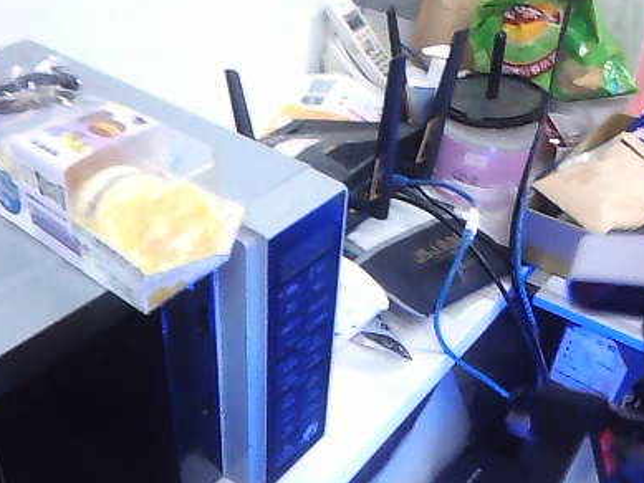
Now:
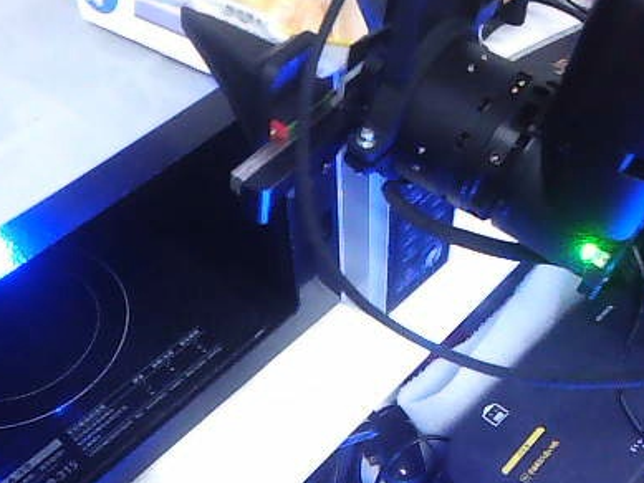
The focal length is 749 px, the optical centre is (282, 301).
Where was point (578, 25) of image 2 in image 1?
[434, 220]
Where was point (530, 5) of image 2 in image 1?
[392, 201]
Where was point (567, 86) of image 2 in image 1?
moved
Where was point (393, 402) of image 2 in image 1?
out of view
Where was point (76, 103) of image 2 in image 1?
out of view
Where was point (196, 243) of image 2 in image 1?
[79, 419]
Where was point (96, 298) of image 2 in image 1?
out of view
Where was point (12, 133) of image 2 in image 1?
out of view
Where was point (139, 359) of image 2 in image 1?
out of view
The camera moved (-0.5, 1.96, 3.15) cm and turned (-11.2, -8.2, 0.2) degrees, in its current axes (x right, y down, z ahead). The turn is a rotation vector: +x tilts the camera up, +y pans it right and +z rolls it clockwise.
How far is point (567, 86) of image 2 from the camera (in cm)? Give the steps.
Same point in image 1: it moved, so can't triangulate
Depth by eye ≈ 22.9 cm
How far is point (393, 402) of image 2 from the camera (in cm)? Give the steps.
Same point in image 1: out of view, so can't triangulate
Depth by eye ≈ 83.0 cm
